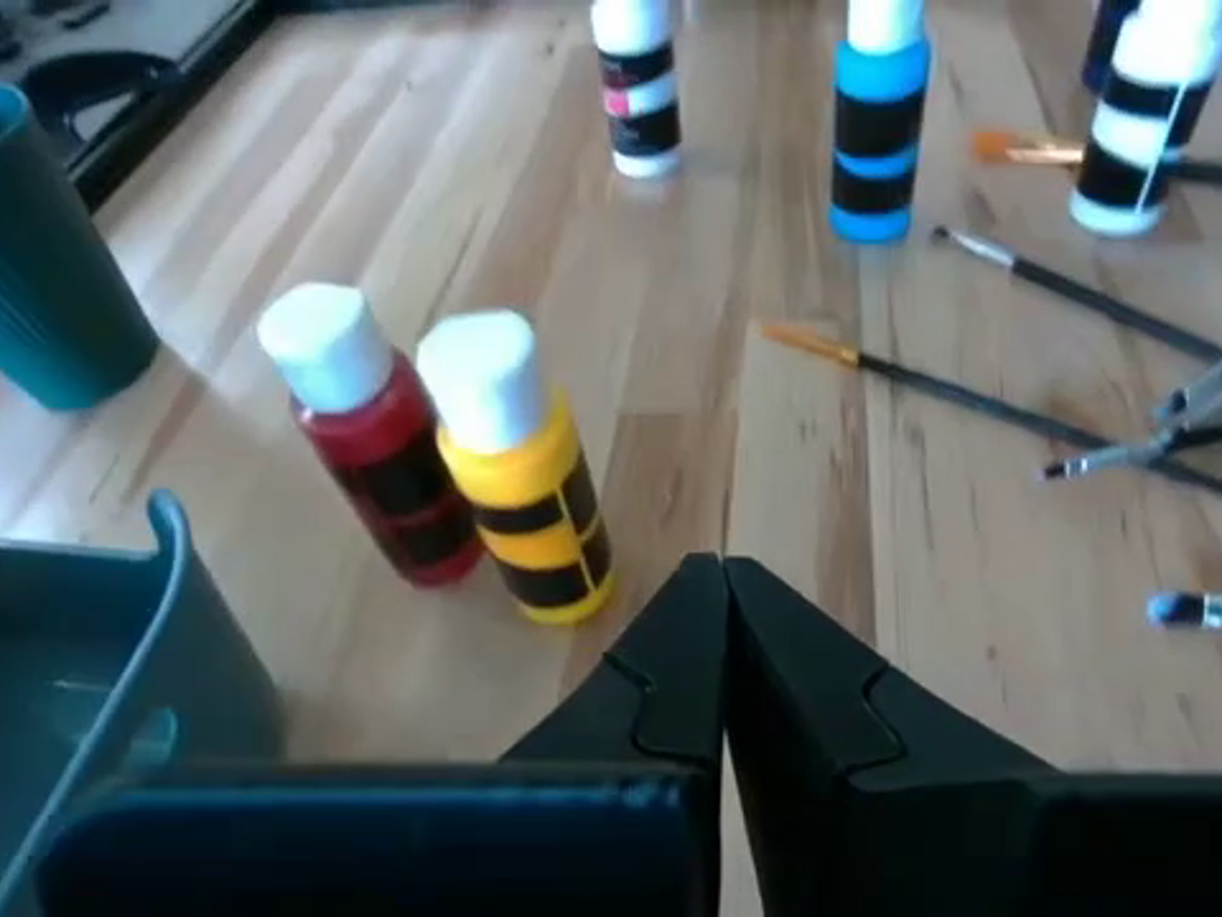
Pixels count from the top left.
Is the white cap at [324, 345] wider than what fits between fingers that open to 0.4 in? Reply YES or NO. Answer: YES
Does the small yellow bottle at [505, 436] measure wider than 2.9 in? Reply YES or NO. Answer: NO
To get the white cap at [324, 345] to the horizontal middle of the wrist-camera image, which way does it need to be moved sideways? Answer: right
